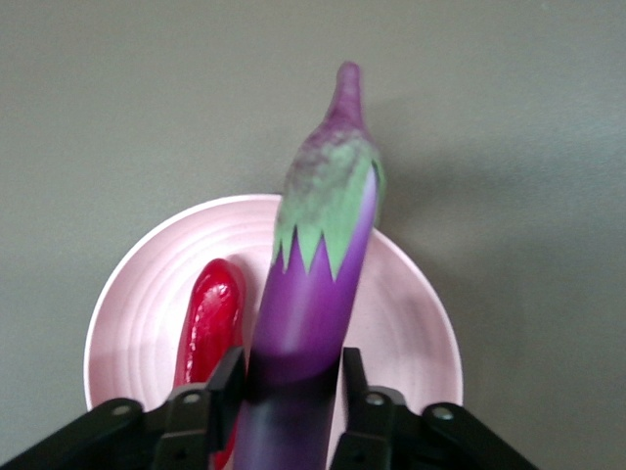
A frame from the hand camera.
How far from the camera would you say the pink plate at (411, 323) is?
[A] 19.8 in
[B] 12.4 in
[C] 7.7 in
C
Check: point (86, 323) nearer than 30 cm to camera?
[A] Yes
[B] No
A
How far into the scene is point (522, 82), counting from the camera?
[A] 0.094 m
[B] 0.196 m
B
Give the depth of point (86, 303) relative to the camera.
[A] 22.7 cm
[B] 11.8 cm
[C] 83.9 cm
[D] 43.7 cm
A
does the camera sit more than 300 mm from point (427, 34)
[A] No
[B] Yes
A
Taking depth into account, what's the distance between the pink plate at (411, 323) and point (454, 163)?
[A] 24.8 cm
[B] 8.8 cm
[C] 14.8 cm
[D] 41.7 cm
B
